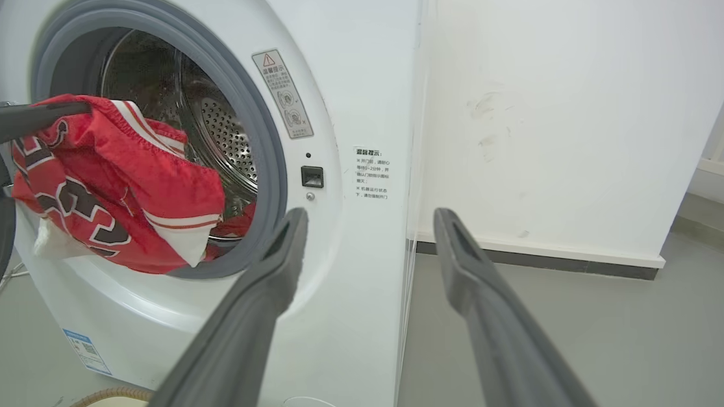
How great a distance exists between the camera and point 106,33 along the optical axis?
35.5 centimetres

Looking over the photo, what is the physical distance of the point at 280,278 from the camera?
82 millimetres

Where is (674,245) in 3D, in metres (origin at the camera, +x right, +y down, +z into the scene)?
(1.053, 0.140, 1.024)

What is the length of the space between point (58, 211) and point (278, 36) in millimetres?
234

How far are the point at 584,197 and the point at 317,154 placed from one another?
820 mm

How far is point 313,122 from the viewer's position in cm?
29.9

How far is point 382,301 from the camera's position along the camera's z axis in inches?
13.90

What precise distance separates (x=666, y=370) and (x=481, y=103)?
719 mm

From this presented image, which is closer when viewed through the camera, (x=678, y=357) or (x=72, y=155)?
(x=72, y=155)

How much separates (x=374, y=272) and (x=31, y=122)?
0.312 metres

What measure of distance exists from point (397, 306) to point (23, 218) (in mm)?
537

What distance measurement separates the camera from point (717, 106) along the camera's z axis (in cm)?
68.8

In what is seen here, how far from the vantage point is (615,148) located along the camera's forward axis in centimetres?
77.2

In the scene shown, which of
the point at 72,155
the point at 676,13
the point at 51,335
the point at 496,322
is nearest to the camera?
the point at 496,322

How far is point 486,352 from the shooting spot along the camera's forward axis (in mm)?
73

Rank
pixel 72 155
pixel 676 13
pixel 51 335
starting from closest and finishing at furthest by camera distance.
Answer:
1. pixel 72 155
2. pixel 676 13
3. pixel 51 335

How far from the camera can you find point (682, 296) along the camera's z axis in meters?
0.820

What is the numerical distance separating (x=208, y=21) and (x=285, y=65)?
0.080 metres

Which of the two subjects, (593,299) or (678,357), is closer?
(678,357)

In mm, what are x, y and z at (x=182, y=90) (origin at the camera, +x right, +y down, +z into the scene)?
(-416, -261, 726)

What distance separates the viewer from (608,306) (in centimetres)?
80.5

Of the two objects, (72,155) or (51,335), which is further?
(51,335)

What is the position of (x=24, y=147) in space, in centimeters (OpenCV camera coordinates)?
(-25.8, -4.3, 23.3)
